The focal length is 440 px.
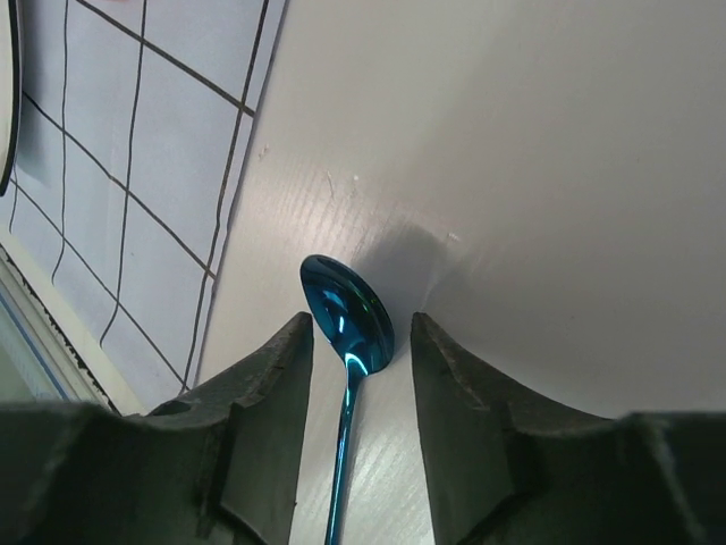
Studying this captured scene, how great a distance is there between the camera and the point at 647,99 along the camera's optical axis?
0.101m

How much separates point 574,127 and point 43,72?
13.05 inches

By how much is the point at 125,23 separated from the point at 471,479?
0.850ft

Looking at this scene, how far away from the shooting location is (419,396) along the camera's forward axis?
122 millimetres

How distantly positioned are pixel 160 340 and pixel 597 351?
0.239 m

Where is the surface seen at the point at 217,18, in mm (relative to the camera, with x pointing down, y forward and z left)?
(-104, 180, 61)

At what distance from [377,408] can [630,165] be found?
11.9 centimetres

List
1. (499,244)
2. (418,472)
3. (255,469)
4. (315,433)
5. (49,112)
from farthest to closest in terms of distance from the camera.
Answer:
(49,112) → (315,433) → (418,472) → (499,244) → (255,469)

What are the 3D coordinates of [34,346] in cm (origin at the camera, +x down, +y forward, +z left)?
(7.3, 42.8, 32.4)

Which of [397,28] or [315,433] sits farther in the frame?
[315,433]

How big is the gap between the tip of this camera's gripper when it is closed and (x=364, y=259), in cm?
2.4

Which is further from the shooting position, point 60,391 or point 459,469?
point 60,391

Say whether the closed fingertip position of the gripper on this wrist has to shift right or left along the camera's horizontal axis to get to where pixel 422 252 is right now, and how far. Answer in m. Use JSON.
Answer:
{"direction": "right", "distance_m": 0.020}

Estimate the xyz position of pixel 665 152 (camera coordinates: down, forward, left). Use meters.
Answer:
(-0.028, 0.101, -0.069)

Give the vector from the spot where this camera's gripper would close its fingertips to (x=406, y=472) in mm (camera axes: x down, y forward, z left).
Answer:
(60, 20, -17)

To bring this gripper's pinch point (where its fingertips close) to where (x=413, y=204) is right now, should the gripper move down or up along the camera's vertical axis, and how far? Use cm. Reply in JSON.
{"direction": "up", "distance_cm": 3.9}

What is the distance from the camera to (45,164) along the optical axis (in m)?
0.318

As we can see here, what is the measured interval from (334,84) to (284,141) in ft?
0.104

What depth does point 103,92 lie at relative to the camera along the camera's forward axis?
0.812 feet

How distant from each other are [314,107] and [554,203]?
9.0 centimetres

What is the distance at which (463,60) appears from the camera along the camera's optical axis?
0.124 metres

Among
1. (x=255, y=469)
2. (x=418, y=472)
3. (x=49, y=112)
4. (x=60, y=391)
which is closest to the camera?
(x=255, y=469)

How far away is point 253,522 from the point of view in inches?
2.84

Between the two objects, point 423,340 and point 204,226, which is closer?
point 423,340

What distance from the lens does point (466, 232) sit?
5.30 inches

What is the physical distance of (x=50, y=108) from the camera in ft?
0.960

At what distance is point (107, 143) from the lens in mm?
257
